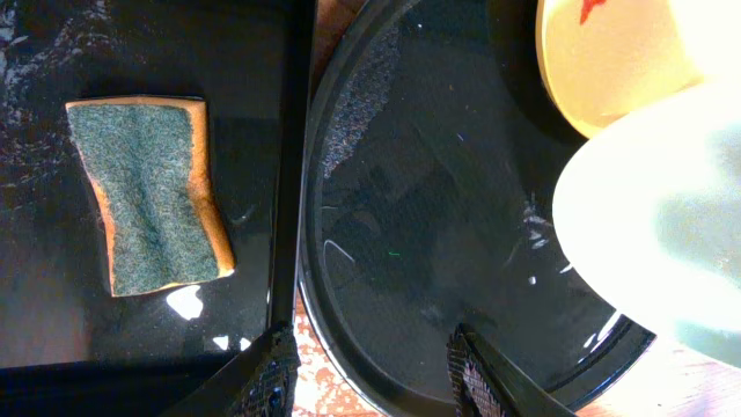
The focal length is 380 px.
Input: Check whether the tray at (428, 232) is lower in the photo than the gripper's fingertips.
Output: No.
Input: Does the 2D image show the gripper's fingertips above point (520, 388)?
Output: Yes.
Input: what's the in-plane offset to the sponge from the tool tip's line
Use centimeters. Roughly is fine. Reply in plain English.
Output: 10 cm to the left and 0 cm up to line up with the sponge.
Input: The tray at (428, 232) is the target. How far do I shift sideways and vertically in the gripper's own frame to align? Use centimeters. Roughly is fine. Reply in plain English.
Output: In the gripper's frame, pointing the fingers straight at the tray at (428, 232) calls for a shift of 4 cm to the right and 5 cm down.
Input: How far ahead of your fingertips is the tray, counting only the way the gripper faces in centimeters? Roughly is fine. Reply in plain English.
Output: The tray is 15 cm ahead.
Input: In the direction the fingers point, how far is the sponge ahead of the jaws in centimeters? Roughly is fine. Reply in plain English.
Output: Looks like 9 cm.
